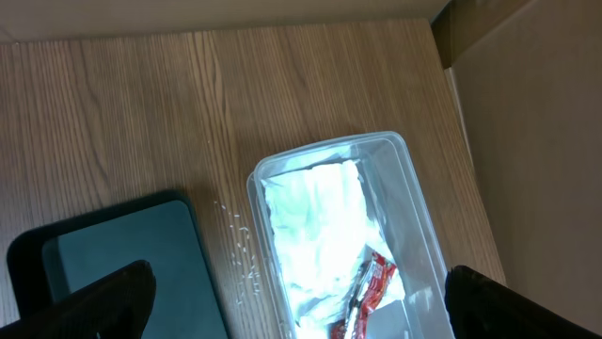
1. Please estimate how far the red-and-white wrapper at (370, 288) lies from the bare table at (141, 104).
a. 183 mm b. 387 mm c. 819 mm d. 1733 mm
b
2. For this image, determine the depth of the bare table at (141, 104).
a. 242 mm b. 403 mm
b
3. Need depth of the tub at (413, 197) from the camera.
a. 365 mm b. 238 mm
a
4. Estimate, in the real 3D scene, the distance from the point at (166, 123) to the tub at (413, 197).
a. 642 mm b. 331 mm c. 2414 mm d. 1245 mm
b
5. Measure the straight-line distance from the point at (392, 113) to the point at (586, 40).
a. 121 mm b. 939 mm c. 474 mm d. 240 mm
d
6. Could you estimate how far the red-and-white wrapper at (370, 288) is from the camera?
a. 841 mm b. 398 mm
b
